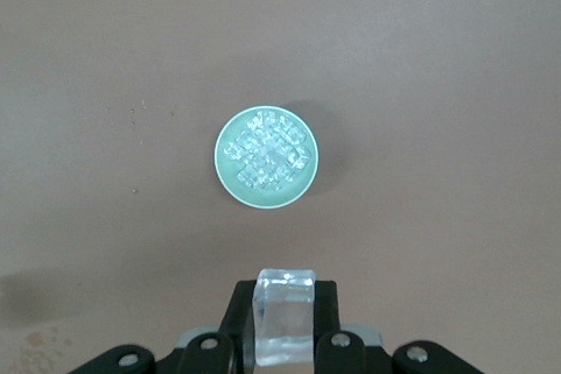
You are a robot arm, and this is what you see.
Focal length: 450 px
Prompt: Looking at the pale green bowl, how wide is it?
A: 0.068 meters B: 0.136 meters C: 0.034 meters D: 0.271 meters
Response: B: 0.136 meters

